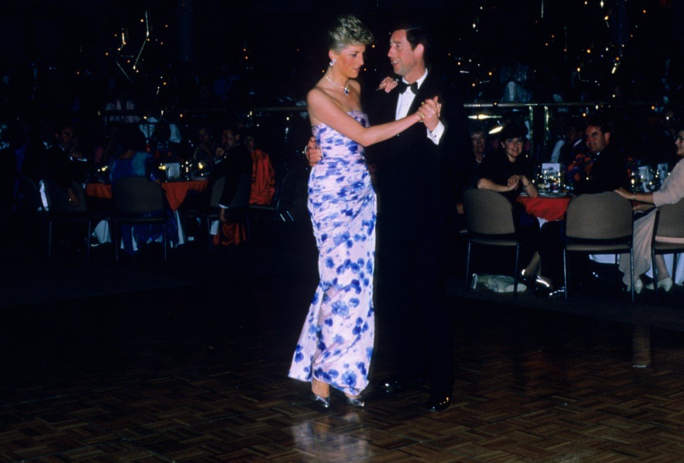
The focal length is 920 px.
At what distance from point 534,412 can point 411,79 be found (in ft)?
4.60

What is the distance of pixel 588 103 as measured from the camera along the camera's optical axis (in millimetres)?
8898

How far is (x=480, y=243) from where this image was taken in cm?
628

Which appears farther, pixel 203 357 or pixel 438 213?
pixel 203 357

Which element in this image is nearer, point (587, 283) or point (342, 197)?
point (342, 197)

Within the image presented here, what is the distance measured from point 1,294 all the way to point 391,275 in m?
3.90

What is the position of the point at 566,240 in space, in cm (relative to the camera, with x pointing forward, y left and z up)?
(593, -145, -6)

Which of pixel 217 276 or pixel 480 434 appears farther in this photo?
pixel 217 276

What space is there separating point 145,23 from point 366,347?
10148 millimetres

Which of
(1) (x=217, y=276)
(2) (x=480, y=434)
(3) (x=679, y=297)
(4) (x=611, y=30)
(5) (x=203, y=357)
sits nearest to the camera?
(2) (x=480, y=434)

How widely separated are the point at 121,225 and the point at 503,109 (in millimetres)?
4832

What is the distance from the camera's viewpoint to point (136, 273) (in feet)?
24.7

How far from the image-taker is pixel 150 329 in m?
5.34

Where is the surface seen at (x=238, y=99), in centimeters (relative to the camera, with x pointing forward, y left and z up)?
(1149, 130, 165)

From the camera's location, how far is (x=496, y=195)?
6124 mm

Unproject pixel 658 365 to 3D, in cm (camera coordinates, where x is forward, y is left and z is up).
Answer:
(434, -150, -63)

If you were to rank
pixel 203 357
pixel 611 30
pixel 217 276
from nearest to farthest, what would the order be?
pixel 203 357 → pixel 217 276 → pixel 611 30

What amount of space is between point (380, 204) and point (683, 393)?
1.50m

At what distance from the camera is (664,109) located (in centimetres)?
851

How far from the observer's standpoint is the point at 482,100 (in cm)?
1090

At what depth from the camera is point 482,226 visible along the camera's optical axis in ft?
20.5

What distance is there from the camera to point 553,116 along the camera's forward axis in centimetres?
979

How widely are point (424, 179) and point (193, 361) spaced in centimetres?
165
